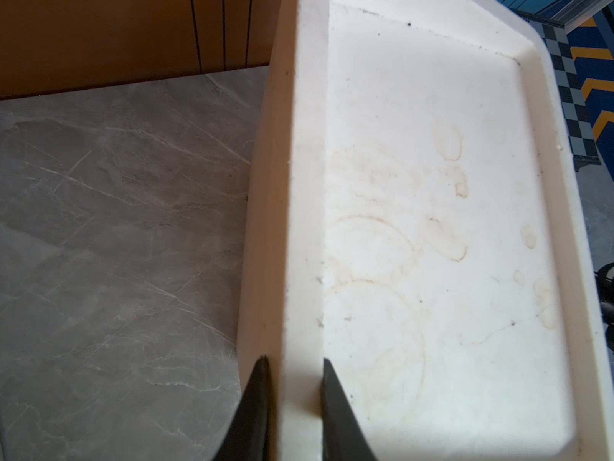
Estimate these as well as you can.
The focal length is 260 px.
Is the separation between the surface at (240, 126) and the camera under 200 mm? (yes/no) No
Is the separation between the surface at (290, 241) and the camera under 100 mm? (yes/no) Yes
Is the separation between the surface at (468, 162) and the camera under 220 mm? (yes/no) Yes
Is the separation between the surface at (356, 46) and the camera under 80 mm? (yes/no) No
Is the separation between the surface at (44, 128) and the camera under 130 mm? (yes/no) No
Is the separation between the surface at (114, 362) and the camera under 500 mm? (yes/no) Yes
